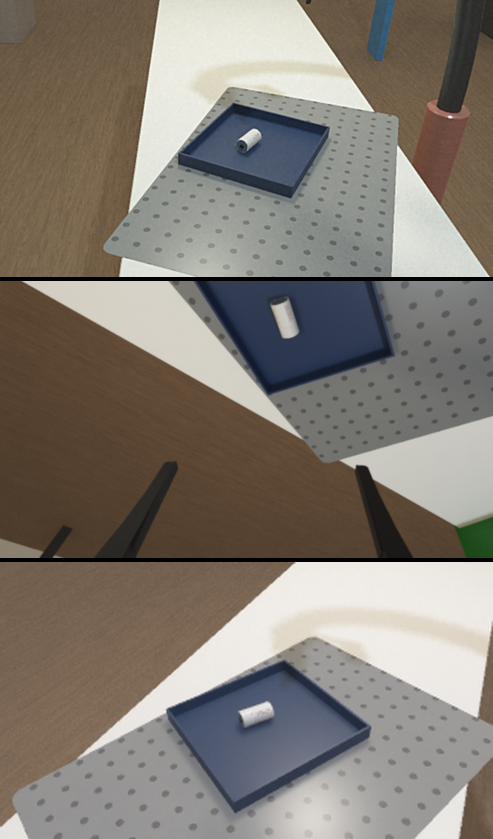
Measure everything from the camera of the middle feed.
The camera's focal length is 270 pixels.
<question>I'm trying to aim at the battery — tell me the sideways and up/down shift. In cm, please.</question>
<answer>0.5 centimeters right, then 0.4 centimeters up</answer>
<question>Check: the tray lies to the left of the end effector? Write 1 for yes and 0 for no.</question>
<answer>0</answer>
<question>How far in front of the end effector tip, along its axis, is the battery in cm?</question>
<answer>25.9 centimeters</answer>
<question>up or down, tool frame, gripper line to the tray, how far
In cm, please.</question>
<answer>4.0 centimeters up</answer>
